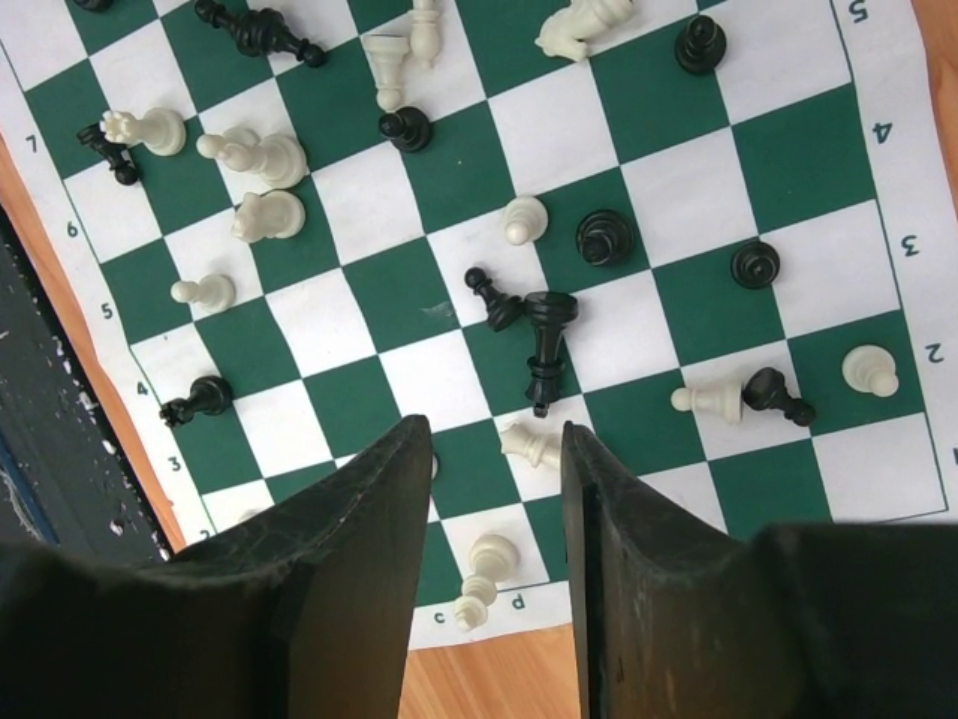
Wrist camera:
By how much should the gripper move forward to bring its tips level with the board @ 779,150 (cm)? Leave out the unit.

10.2

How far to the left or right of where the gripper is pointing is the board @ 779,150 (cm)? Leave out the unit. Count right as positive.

8.9

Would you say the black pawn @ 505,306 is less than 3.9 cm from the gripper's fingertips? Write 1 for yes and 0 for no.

0

